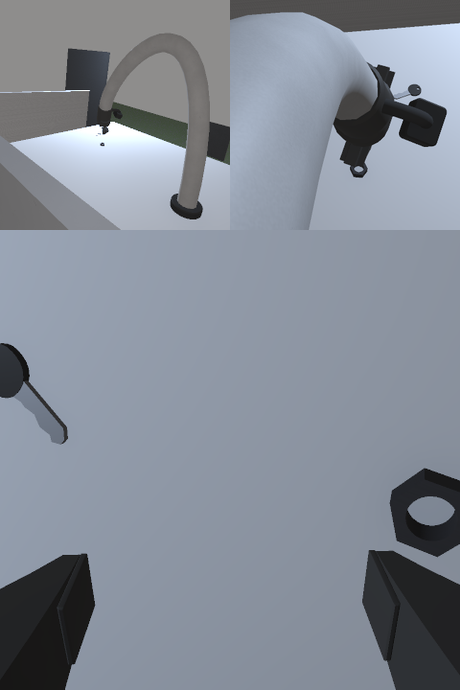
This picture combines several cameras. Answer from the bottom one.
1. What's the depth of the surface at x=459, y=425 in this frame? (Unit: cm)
13.2
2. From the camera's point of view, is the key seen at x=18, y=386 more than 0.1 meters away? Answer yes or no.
Yes.
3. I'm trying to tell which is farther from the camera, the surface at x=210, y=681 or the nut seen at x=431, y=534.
surface at x=210, y=681
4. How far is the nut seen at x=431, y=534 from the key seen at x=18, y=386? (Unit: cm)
14.4
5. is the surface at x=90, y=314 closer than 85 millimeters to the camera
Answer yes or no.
No.
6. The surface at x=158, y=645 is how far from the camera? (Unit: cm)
19.3
